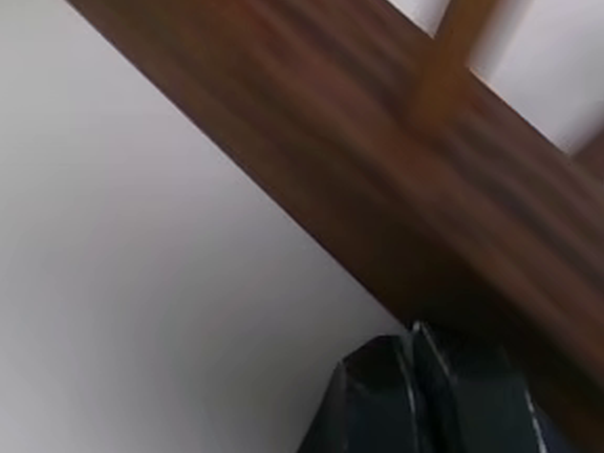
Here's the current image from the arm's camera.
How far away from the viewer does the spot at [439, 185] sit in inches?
4 inches
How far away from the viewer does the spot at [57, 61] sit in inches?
5 inches
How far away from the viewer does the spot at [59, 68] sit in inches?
5 inches
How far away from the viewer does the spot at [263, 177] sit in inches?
5 inches
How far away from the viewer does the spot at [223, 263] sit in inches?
4 inches
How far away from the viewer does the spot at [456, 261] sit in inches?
4 inches
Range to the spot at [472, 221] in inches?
4 inches
